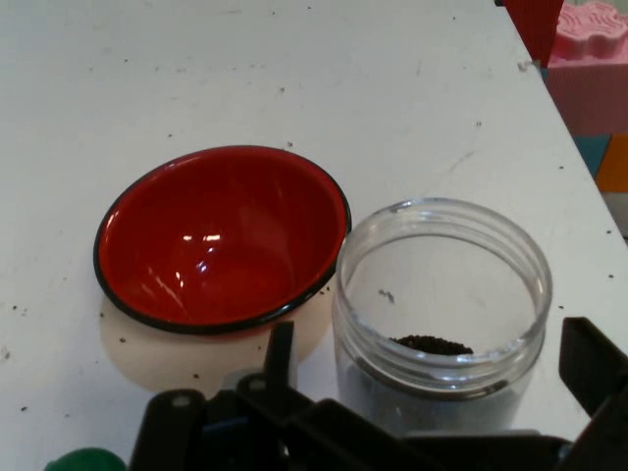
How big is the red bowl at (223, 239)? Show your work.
Actual size: about 15.1 cm
Opposite edges: (94, 265), (349, 214)
Apparent size = sqrt((349 - 94)^2 + (265 - 214)^2) = 260 px
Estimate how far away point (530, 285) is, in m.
0.178
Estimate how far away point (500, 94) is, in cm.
53.0
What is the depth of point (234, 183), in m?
0.413
